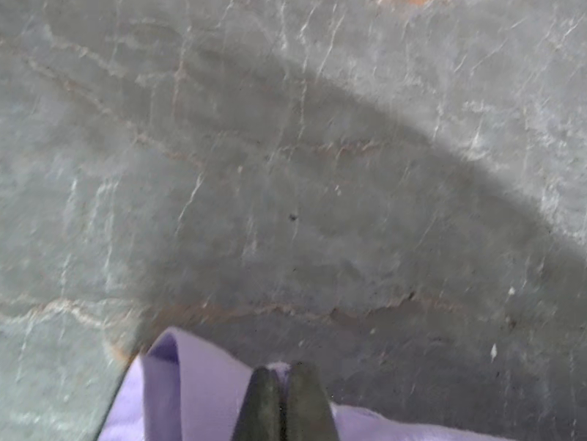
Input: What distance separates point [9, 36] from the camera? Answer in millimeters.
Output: 146 millimeters.
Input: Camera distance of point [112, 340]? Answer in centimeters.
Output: 17.0 centimeters.
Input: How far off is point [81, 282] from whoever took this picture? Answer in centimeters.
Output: 16.5 centimeters.
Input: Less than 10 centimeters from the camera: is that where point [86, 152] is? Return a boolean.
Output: False
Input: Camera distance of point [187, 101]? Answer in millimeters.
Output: 167 millimeters.
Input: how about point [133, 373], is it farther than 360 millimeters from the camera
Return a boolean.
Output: False
